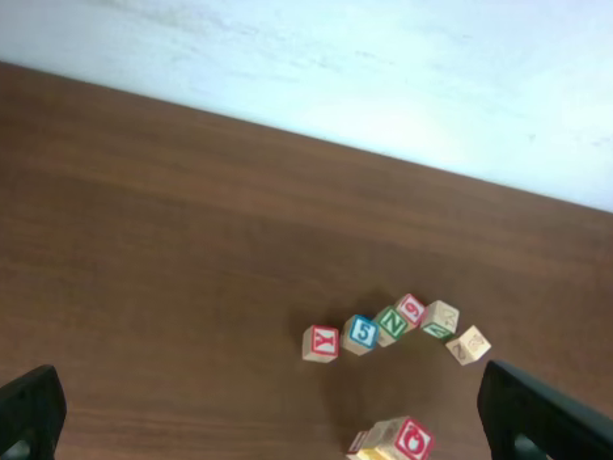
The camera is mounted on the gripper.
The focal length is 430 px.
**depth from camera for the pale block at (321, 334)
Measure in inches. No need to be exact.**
Looks like 18 in.

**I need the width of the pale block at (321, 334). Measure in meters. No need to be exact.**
Something like 0.04 m.

